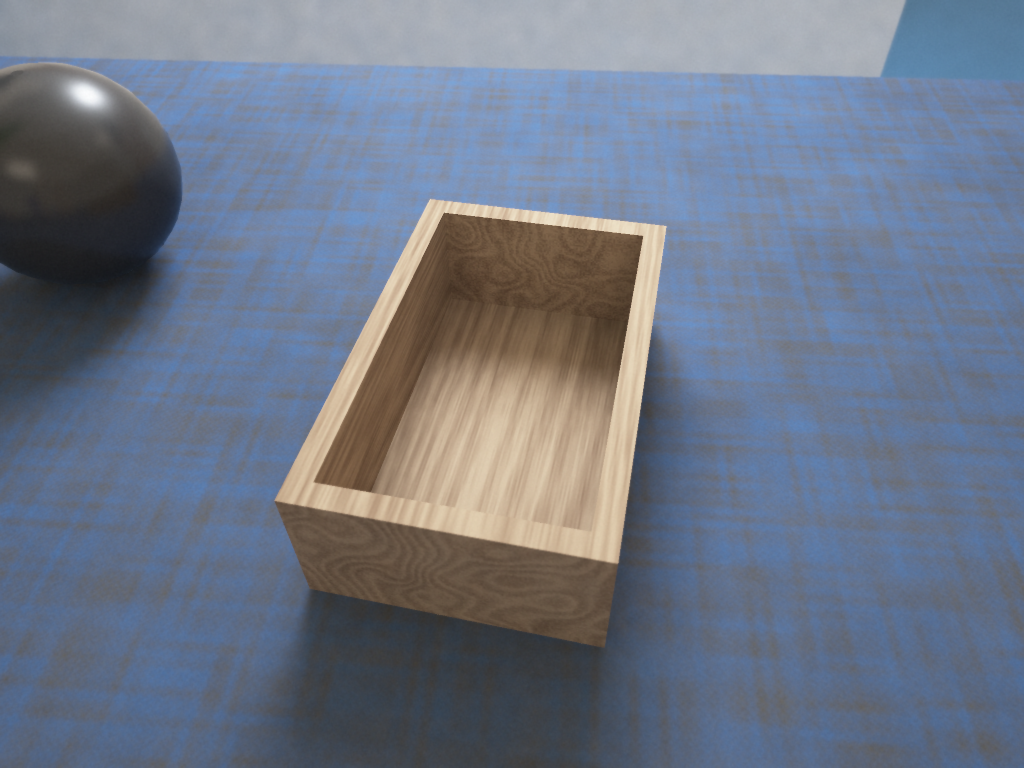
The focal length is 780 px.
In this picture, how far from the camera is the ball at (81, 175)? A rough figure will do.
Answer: 219 mm
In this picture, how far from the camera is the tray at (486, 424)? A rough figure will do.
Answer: 213 mm
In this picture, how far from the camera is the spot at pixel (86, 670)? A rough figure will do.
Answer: 170 mm
